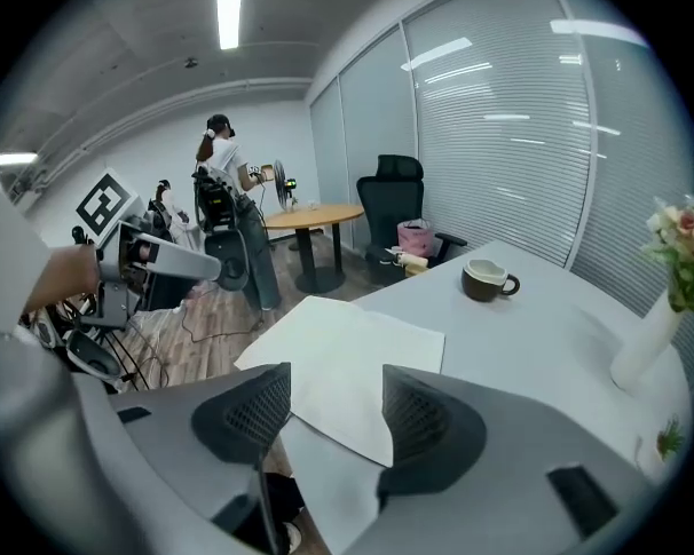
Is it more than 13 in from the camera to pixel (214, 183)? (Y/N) Y.
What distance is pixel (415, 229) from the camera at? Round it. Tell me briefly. Close to 41 in.
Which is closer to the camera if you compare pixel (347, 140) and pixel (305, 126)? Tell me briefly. That's pixel (347, 140).
